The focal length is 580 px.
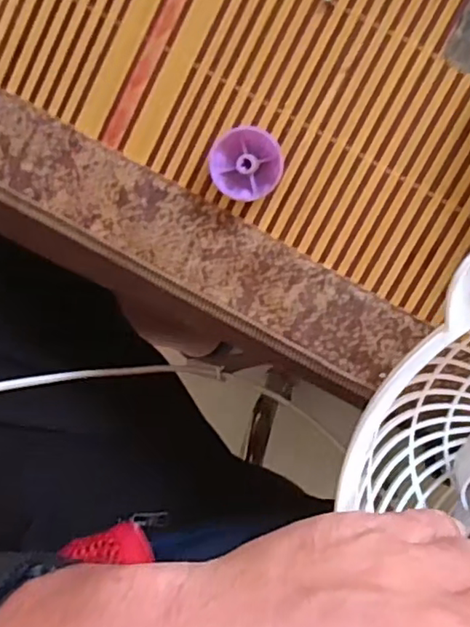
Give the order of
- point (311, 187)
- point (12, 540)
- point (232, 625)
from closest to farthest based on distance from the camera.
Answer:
1. point (232, 625)
2. point (311, 187)
3. point (12, 540)

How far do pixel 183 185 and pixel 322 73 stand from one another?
0.09 metres

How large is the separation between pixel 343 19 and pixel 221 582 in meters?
0.25

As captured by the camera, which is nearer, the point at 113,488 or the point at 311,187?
the point at 311,187

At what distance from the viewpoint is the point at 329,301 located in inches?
11.86

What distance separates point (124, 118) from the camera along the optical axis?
0.30 m

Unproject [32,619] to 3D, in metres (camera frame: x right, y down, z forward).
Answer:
(-0.061, 0.093, 0.193)

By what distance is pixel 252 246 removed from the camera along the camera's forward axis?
0.30 m

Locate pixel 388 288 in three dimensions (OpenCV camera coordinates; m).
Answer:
(0.079, -0.013, 0.295)

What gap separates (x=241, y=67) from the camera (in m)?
0.28

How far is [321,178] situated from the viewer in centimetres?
28.9

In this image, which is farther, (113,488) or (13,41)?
(113,488)

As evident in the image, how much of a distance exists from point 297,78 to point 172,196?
0.09 meters

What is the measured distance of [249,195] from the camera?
0.953 feet

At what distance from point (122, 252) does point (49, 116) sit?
0.08m

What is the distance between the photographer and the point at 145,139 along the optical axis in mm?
301

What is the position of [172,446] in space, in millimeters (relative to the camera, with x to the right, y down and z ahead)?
(-51, 110, 504)

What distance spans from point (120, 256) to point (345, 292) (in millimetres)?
121

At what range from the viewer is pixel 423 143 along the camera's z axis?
0.28 metres

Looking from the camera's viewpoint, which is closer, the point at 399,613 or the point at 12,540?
the point at 399,613

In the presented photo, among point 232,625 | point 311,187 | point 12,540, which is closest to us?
point 232,625

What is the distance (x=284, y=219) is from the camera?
29.7 centimetres

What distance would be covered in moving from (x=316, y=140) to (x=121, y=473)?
33.2 centimetres
